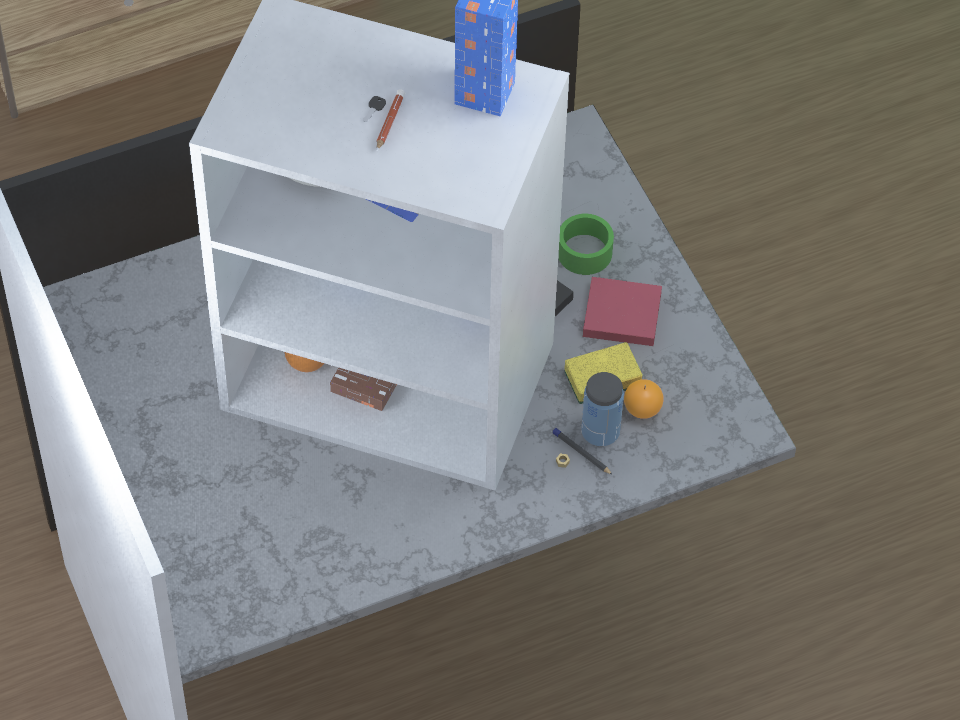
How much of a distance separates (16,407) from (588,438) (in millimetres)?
1566

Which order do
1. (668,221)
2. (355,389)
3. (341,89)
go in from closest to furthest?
1. (341,89)
2. (355,389)
3. (668,221)

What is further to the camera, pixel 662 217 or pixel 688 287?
pixel 662 217

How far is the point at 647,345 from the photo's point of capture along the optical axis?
15.083ft

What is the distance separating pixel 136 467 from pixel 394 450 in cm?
41.3

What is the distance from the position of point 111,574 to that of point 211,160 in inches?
32.92

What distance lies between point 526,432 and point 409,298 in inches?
19.63

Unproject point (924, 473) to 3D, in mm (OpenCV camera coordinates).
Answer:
(881, 225, 5524)

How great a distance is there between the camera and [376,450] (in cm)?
445.8

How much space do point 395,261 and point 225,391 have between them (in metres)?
0.491

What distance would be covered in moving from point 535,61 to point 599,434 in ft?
2.553

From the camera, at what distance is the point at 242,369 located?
4514 millimetres

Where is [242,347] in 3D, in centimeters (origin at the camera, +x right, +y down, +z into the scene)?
(-38.1, -2.0, 447.6)

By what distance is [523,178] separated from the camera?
3.921 metres

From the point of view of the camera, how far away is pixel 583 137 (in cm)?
484.6

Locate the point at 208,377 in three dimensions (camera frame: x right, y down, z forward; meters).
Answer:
(-0.443, 0.029, 4.552)

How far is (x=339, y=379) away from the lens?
4.497 m

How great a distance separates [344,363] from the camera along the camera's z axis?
428.2cm

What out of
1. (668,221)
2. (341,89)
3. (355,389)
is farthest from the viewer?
(668,221)

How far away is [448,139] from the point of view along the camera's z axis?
396.0 cm

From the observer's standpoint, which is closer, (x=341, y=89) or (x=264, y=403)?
(x=341, y=89)

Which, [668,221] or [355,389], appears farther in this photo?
[668,221]

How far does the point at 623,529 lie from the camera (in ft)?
17.854
